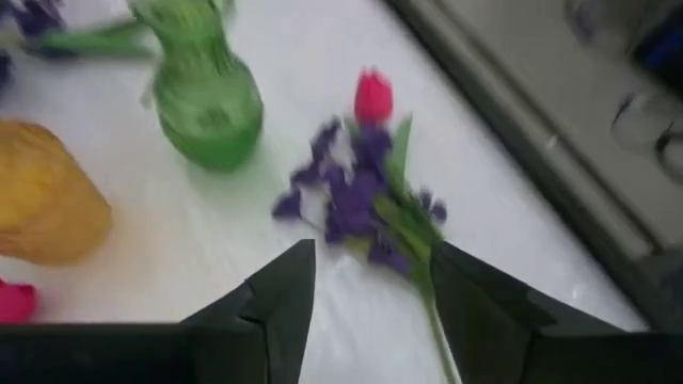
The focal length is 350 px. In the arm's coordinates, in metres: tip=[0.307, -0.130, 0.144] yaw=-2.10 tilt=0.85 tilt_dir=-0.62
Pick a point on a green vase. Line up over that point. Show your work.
Green vase: at (208, 112)
Spot straight below the gripper: (336, 320)
Gap right in the picture ≈ -0.088 m
Gap up in the picture ≈ 0.111 m
Picture right, in the arm's axes = (cos(yaw), sin(yaw)) = (cos(-2.10), sin(-2.10)) = (-0.505, -0.863)
Picture up, in the arm's axes = (-sin(yaw), cos(yaw)) = (0.863, -0.505)
Move = gap right × picture right + gap up × picture up = -0.088 × (-0.505, -0.863) + 0.111 × (0.863, -0.505) = (0.140, 0.020) m
Target = tip + move = (0.307, -0.130) + (0.140, 0.020) = (0.447, -0.110) m
Length of the move = √(0.140² + 0.020²) = 0.141 m
Lined up before moving (within 0.02 m)? 0.141 ≥ 0.02, so no
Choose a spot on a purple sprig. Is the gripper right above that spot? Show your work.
Purple sprig: at (358, 208)
Spot straight below the gripper: (336, 320)
Gap right in the picture ≈ 0.014 m
Gap up in the picture ≈ 0.079 m
Picture right, in the arm's axes = (cos(yaw), sin(yaw)) = (cos(-2.10), sin(-2.10)) = (-0.505, -0.863)
Picture up, in the arm's axes = (-sin(yaw), cos(yaw)) = (0.863, -0.505)
Move = gap right × picture right + gap up × picture up = 0.014 × (-0.505, -0.863) + 0.079 × (0.863, -0.505) = (0.061, -0.052) m
Target = tip + move = (0.307, -0.130) + (0.061, -0.052) = (0.368, -0.182) m
Length of the move = √(0.061² + (-0.052)²) = 0.080 m
Lined up (within 0.02 m)? 0.080 ≥ 0.02, so no
